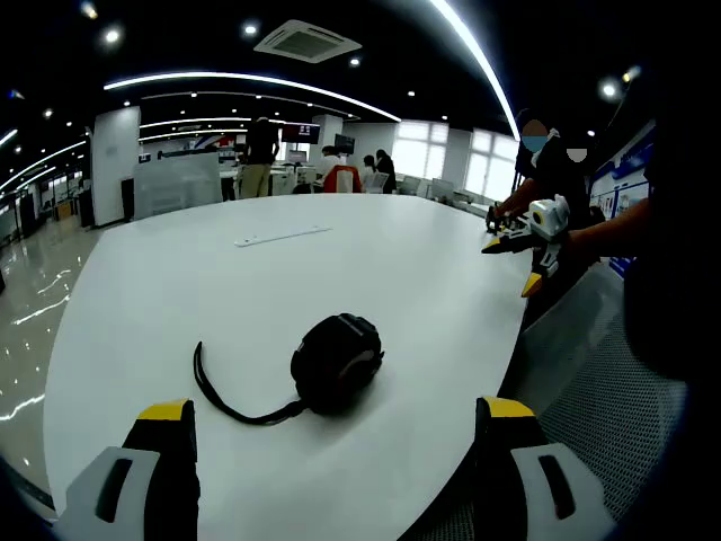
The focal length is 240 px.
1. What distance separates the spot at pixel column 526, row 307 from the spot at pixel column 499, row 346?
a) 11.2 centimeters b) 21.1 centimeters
b) 21.1 centimeters
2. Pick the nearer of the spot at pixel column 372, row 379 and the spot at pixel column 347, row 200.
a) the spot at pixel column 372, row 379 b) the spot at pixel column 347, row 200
a) the spot at pixel column 372, row 379
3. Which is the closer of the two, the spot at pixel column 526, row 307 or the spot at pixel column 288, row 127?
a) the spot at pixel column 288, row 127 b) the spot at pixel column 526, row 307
b) the spot at pixel column 526, row 307
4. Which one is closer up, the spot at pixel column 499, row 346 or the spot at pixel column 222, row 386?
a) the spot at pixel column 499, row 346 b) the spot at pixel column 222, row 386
b) the spot at pixel column 222, row 386
